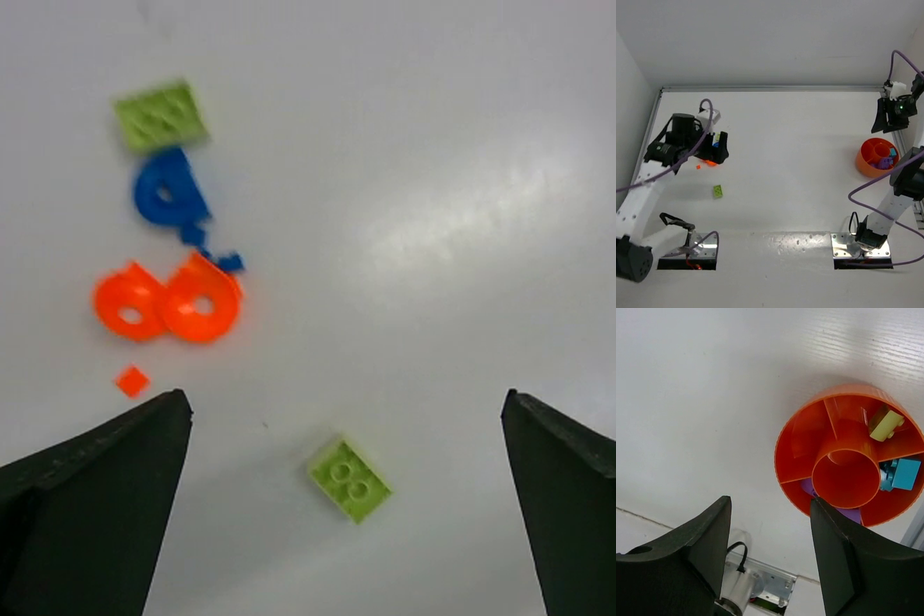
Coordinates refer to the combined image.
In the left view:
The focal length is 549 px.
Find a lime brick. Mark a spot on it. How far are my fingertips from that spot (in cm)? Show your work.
Where the fingertips would meet: pixel (343, 404), depth ≈ 14.9 cm
Lime brick: pixel (351, 480), depth ≈ 34.1 cm
Forward = object depth − fingertip depth = 34.1 − 14.9 = 19.2 cm
Right of the fingertips ≈ -0.4 cm
Down from the fingertips ≈ 7.1 cm
Straight-line distance = √(forward² + right² + down²) = √(19.2² + (-0.4)² + 7.1²) = 20.5 cm
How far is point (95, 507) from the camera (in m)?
0.100
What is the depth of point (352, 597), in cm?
36.1
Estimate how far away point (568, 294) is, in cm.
37.1
